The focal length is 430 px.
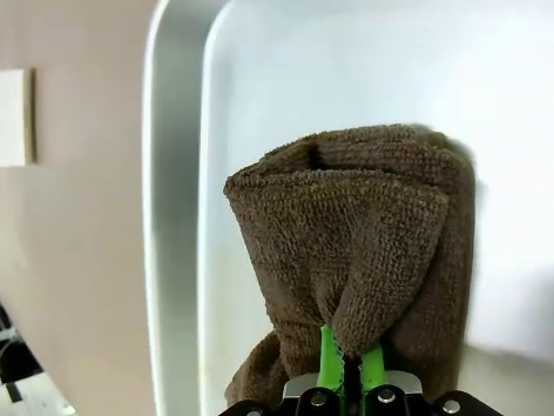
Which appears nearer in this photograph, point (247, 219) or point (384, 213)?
point (384, 213)

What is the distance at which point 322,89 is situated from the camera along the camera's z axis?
162mm

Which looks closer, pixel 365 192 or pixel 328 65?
pixel 365 192

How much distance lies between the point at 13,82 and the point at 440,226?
1.467 ft

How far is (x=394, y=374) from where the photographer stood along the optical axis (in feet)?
0.366

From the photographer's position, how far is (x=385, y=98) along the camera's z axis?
0.144 meters

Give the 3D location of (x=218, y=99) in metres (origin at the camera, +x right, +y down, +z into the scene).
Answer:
(-0.028, -0.052, 0.201)

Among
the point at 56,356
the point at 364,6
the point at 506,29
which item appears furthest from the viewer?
the point at 56,356

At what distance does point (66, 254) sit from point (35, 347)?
32.8 centimetres

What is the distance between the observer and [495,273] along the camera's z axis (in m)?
0.124

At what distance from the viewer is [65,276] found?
398 mm

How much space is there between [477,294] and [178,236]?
5.98 inches

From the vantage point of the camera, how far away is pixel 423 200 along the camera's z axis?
114mm

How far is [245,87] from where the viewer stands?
18.9 cm

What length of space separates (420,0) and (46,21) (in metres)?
0.378

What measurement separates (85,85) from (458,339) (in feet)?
1.006

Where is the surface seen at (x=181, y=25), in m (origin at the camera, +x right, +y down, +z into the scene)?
(-0.045, -0.088, 0.191)

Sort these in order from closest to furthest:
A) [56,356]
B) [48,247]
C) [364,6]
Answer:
[364,6] < [48,247] < [56,356]

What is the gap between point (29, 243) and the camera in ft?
1.596

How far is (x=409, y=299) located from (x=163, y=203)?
0.457ft

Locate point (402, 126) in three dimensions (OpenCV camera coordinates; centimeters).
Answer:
(4.0, -2.6, 13.1)

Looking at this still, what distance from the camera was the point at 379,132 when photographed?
0.426 ft

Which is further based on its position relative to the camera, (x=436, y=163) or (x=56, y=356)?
(x=56, y=356)
